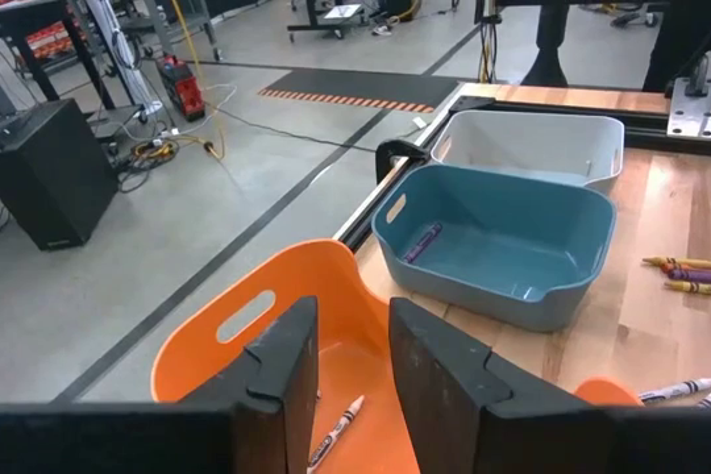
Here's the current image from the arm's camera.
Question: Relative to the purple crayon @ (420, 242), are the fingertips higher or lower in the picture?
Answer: lower

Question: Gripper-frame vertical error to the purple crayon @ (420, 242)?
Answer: 4.6 inches down

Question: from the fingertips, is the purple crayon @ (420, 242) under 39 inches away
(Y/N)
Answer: Y

